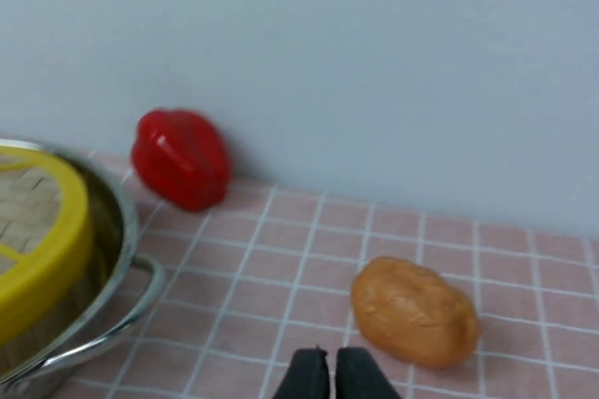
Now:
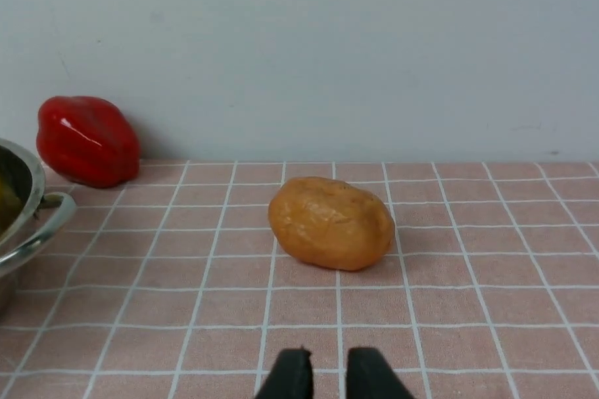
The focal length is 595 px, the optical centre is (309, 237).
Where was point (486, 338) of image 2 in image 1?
out of view
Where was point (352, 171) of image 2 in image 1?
[440, 228]
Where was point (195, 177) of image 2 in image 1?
[278, 210]
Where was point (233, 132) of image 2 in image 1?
[323, 166]
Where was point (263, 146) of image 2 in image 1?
[351, 184]
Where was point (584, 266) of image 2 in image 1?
out of view
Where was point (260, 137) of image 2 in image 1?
[349, 175]
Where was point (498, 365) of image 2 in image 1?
out of view
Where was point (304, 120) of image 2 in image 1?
[398, 167]
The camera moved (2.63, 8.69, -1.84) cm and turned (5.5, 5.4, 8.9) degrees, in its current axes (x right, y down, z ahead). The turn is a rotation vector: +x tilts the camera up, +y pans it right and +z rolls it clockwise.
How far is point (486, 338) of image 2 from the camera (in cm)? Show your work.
Same point in image 1: out of view, so can't triangulate
Depth ≈ 34.5 cm
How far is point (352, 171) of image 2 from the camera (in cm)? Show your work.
Same point in image 1: (440, 228)
Lens distortion: small
With the camera's turn undone = (440, 228) rotated by (-5.5, -5.4, -8.9) degrees = (384, 269)
Parallax in y = 269 - 171 = 98 px
Pixels from centre = 269 - 237 = 32 px
Depth = (focal length × move down - pixels from centre × move ahead) / parallax = (595 × 8.69 - 32 × (-1.84)) / 98 = (5170.55 - (-58.88)) / 98 = 5229.43 / 98 = 53.4 cm
